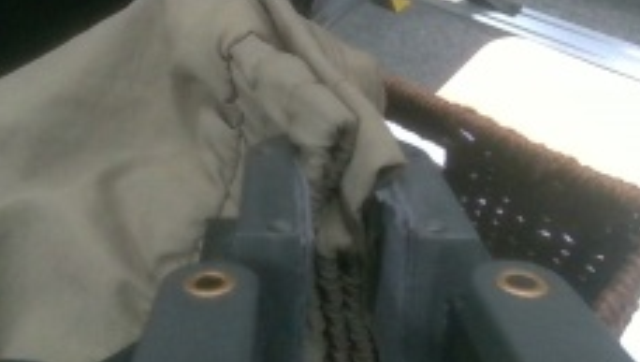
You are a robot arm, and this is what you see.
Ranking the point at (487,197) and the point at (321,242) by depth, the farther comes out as the point at (487,197).
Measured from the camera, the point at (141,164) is 162 millimetres away.
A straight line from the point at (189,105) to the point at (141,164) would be 26 millimetres long.
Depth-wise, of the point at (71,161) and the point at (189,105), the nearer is the point at (189,105).
